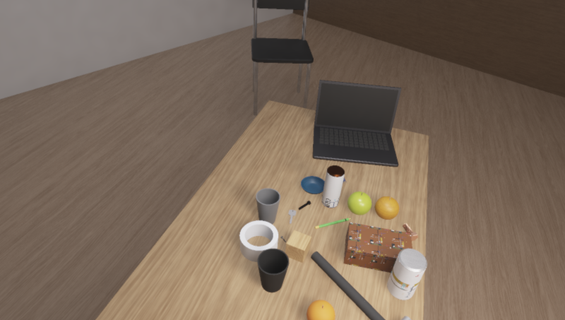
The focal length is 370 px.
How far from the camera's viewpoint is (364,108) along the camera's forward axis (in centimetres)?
142.5

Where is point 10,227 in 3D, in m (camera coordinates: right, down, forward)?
(-1.352, 0.334, 1.843)

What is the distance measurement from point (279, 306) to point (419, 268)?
334 millimetres

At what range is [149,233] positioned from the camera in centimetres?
185.9

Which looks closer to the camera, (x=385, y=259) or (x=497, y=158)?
(x=385, y=259)

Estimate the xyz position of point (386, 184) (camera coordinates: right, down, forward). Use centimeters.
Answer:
(35.4, 8.1, 123.8)

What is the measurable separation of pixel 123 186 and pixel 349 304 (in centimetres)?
164.7

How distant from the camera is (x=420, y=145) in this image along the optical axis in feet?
4.711

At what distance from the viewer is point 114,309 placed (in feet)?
2.750

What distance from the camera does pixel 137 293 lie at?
873mm

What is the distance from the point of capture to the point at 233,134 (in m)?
2.596

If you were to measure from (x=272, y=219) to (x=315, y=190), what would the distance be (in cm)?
20.7

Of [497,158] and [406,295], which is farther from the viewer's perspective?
[497,158]

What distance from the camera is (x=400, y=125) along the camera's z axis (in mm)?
2828

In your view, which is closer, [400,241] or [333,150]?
[400,241]

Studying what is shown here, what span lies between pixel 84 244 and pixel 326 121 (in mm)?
1307

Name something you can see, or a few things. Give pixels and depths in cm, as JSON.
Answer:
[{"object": "bowl", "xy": [313, 184], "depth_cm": 120.8}, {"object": "box", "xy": [374, 246], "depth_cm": 94.2}, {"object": "laptop", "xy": [355, 123], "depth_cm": 145.8}, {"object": "can", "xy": [332, 186], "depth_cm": 107.3}]

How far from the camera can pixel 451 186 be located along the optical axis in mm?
2286
